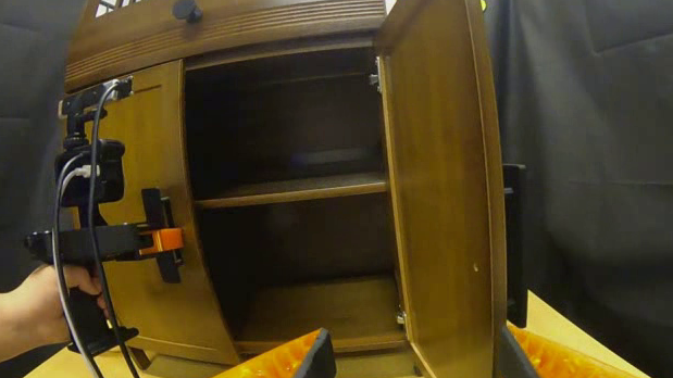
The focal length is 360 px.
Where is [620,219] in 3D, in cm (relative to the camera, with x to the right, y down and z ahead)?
(63.4, 8.9, 59.7)

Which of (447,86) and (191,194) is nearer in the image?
(447,86)

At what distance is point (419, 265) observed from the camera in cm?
38.2

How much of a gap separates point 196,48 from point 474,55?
42.8 centimetres

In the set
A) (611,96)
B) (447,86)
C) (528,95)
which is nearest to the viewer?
(447,86)

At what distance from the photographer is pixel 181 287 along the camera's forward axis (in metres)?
0.499

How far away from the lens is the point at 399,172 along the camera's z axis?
0.423 metres

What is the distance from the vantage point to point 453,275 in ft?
0.836

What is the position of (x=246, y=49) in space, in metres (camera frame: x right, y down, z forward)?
(-0.137, -0.218, 0.448)

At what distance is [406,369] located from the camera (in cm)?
54.6

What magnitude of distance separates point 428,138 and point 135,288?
544 mm

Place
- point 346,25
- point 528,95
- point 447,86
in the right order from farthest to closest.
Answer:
point 528,95
point 346,25
point 447,86

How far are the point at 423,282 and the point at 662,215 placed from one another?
568 millimetres

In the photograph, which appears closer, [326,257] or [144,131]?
[144,131]

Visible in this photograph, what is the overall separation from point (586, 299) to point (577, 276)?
0.078 meters

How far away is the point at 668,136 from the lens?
1.479 ft

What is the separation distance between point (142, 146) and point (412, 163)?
397 millimetres

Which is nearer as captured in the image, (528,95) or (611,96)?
(611,96)

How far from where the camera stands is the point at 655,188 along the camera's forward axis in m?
0.496

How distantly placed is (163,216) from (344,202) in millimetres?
449

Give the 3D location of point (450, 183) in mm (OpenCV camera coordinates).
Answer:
(80, -5, 236)

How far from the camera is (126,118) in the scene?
1.524 ft

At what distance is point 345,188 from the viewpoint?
485 millimetres
